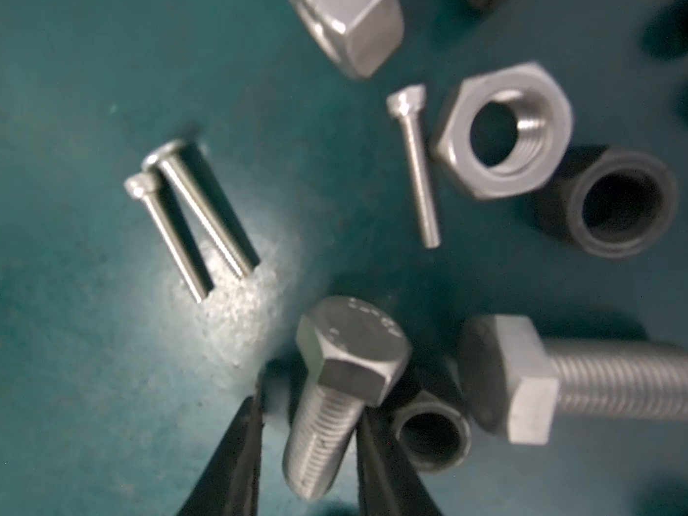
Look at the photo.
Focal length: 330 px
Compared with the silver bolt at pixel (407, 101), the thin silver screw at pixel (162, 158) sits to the left in the photo.
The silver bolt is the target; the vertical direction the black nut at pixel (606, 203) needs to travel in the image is up.
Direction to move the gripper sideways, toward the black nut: right.
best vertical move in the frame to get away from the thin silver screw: down
